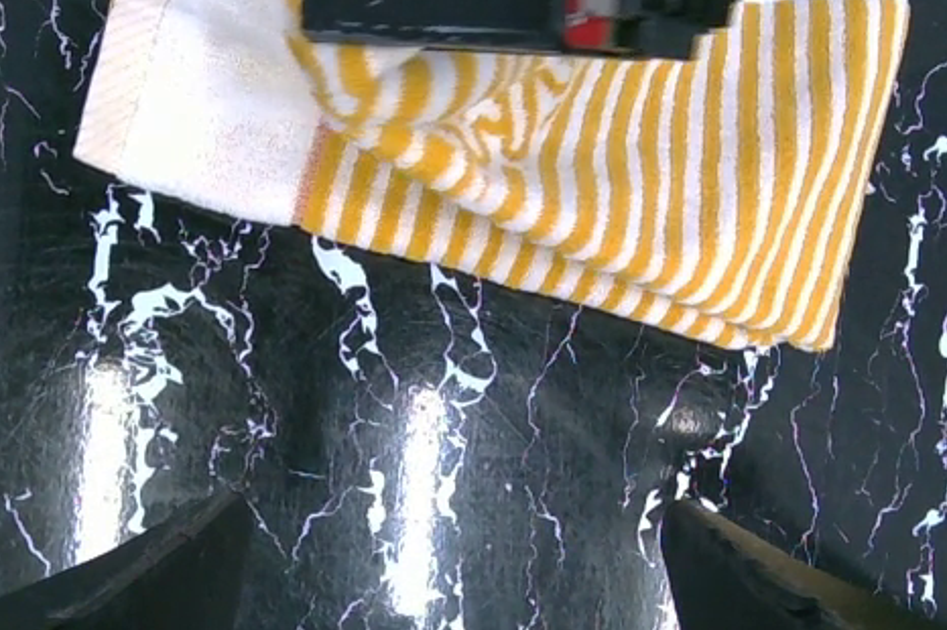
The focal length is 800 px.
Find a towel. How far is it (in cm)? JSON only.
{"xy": [681, 198], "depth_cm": 36.2}
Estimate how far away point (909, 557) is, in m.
0.445
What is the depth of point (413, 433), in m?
0.371
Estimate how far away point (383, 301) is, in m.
0.365
